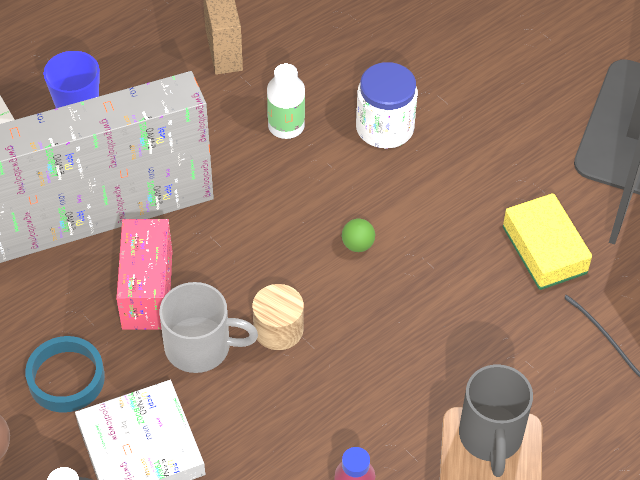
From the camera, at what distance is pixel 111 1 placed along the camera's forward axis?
220.8 cm

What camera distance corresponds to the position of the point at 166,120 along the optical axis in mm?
1844

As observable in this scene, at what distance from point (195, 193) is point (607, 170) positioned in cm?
54.5

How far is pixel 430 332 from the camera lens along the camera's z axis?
6.205 feet

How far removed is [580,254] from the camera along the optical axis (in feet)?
6.275

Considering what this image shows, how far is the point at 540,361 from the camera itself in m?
1.869

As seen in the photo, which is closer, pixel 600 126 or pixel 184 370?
pixel 184 370

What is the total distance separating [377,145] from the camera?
2048mm

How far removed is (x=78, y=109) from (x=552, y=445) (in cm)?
69.1

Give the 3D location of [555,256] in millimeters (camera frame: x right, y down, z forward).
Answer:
(294, 21, 1910)

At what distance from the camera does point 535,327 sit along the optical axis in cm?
189.7

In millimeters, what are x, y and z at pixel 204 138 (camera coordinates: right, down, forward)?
(-143, -126, 1898)

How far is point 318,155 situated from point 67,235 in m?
0.351

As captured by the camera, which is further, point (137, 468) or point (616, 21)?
point (616, 21)

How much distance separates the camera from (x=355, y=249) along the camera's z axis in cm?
193.7

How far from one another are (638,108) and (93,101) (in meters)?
0.711

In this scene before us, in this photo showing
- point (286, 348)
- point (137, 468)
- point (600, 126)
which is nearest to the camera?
point (137, 468)
